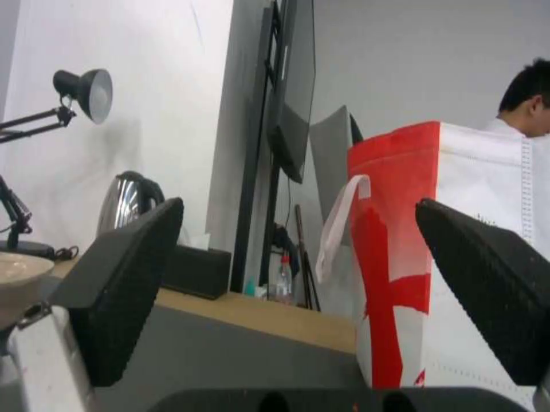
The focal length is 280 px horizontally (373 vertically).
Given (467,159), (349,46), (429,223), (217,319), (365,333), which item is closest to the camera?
(429,223)

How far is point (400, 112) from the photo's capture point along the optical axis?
264.2cm

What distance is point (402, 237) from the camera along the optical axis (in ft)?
1.032

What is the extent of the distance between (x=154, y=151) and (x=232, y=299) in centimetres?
48.1

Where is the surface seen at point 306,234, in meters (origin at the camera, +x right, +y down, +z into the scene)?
(0.316, 0.209, 2.901)

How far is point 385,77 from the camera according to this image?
269.1 cm

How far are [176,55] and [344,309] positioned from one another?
8.267 feet

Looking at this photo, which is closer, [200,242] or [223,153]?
[200,242]

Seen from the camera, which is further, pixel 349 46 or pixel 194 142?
pixel 349 46

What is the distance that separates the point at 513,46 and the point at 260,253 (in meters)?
2.748

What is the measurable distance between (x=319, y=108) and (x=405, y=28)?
988 mm

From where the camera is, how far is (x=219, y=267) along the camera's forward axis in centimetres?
77.7

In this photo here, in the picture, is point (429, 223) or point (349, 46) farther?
point (349, 46)

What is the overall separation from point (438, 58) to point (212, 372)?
2994 mm

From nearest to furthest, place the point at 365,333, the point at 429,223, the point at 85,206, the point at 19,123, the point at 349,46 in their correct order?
the point at 429,223 → the point at 365,333 → the point at 19,123 → the point at 85,206 → the point at 349,46

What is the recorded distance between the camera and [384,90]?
2.684 m

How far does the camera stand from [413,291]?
0.293 m

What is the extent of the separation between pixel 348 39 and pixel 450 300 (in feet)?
9.549

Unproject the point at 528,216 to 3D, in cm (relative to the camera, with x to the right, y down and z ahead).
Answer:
(26.0, 0.7, 28.6)

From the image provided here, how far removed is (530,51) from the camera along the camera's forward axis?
2465 mm

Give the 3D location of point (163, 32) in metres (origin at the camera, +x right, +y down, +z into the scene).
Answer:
(-0.401, -0.467, 0.984)

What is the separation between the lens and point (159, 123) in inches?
38.11

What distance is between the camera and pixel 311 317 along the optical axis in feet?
2.604
